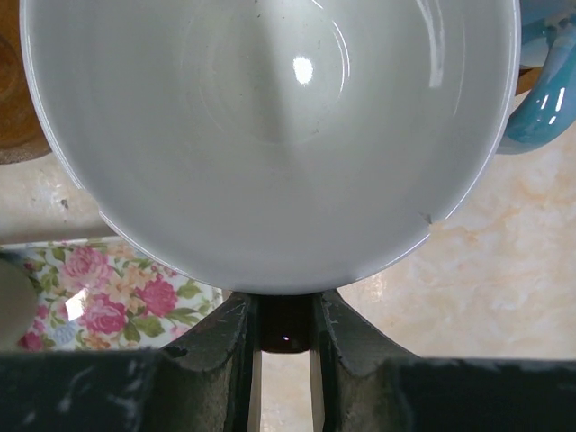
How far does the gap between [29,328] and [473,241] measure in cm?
30.1

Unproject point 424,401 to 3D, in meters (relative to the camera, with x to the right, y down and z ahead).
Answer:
(0.011, 0.015, 0.031)

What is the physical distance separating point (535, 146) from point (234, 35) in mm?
114

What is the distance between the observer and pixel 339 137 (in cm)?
12.9

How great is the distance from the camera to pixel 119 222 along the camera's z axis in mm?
97

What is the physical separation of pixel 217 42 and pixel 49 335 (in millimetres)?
236

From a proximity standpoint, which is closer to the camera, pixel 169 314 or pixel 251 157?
pixel 251 157

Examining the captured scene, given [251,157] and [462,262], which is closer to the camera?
[251,157]

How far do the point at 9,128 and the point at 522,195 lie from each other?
31.1cm

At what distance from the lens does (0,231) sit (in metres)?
0.249

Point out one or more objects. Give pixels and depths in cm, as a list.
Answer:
- light blue cup (548, 90): 12.4 cm
- wide white cup (269, 135): 13.9 cm
- floral tray (97, 296): 25.8 cm

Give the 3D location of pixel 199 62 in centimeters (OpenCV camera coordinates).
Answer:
(-2.9, -5.0, 12.8)

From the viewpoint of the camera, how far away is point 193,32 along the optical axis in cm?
12.6

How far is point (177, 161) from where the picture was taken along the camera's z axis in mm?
114

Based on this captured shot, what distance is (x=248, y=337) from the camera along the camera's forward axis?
81mm

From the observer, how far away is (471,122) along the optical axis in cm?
10.1

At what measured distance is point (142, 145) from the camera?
108 millimetres
